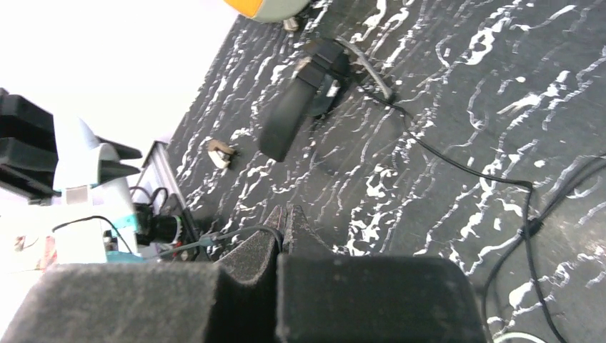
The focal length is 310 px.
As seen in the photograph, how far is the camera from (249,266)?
0.253ft

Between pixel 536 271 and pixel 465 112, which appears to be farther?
pixel 465 112

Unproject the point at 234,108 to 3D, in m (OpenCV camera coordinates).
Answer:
(-0.148, -0.141, 0.658)

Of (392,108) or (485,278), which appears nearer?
(485,278)

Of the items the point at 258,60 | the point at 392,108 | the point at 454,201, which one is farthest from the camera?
the point at 258,60

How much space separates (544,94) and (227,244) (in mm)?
509

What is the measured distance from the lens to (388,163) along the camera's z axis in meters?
0.392

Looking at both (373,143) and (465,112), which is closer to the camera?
(465,112)

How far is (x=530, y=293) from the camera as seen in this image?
272mm

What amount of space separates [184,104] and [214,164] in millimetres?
261

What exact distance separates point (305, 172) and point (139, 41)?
21.32 inches

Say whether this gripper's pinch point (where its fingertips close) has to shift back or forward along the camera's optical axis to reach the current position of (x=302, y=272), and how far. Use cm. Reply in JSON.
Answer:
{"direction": "back", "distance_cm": 11.6}

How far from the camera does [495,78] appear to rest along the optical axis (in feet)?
1.079

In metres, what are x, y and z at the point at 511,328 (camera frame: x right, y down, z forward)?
(0.186, 0.138, 0.275)

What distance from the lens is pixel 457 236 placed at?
0.320 meters

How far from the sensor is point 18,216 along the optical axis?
0.497 meters

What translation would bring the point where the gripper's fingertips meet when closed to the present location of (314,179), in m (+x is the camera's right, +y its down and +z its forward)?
(0.024, -0.010, 0.318)

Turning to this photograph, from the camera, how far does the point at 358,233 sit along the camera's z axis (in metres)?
0.398

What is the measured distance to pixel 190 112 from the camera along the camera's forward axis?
0.791 metres

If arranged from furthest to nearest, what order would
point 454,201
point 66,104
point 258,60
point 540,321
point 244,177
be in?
point 66,104 → point 258,60 → point 244,177 → point 454,201 → point 540,321

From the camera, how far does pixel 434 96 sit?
0.371 m

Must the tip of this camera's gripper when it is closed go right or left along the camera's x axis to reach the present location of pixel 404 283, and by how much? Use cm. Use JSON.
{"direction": "right", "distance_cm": 1.8}

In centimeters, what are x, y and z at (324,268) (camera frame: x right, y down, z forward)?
(0.2, 1.0, 3.4)

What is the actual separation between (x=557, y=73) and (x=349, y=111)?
0.236 metres

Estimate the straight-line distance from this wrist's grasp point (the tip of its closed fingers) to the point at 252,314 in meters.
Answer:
0.096

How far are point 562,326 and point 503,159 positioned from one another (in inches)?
5.97

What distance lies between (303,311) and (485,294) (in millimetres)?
330
